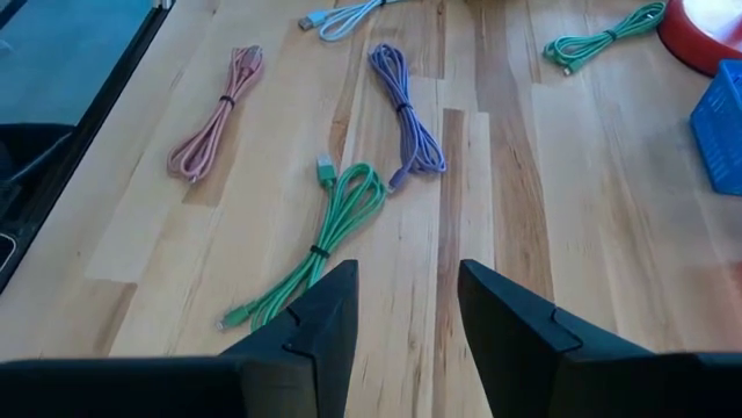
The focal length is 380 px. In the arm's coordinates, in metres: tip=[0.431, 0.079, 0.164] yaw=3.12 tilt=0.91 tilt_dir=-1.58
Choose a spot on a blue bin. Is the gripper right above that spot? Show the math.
Blue bin: at (717, 114)
Going straight down, the gripper lands at: (397, 368)
Gap right in the image ~ 0.284 m
Gap up in the image ~ 0.200 m
Image right, in the arm's axes = (cos(yaw), sin(yaw)) = (cos(3.12), sin(3.12)) = (-1.000, 0.022)
Image up, in the arm's axes = (-sin(yaw), cos(yaw)) = (-0.022, -1.000)
Move = gap right * image right + gap up * image up = 0.284 * (-1.000, 0.022) + 0.200 * (-0.022, -1.000) = (-0.288, -0.194) m
New position = tip + move = (0.431, 0.079) + (-0.288, -0.194) = (0.143, -0.115) m
Length of the move = sqrt((-0.288)**2 + (-0.194)**2) = 0.347 m
Lined up (within 0.02 m)? 0.347 >= 0.02, so no
